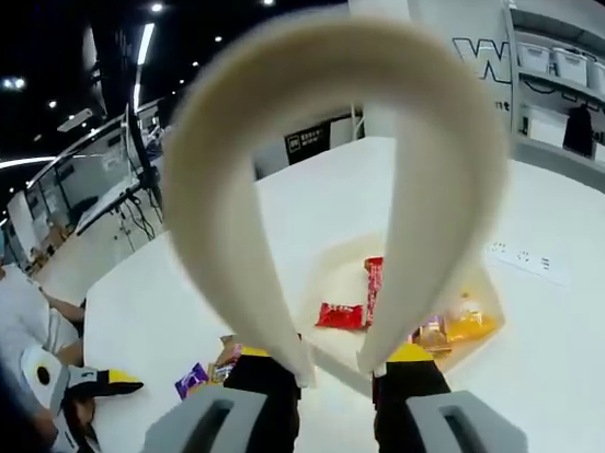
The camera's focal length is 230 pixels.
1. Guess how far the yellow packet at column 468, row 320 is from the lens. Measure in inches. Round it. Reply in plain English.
I'd say 6 inches.
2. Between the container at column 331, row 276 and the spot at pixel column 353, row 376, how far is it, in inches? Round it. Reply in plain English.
Best guess: 5 inches.
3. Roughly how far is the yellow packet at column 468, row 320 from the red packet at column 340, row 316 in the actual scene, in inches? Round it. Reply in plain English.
It's about 5 inches.
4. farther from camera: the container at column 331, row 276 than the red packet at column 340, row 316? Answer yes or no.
Yes.
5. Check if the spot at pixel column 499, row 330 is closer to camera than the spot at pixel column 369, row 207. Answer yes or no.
Yes.
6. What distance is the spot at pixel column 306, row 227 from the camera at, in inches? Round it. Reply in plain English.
The camera is 16 inches from the spot at pixel column 306, row 227.
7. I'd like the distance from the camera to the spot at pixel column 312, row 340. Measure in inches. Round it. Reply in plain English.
About 8 inches from the camera.
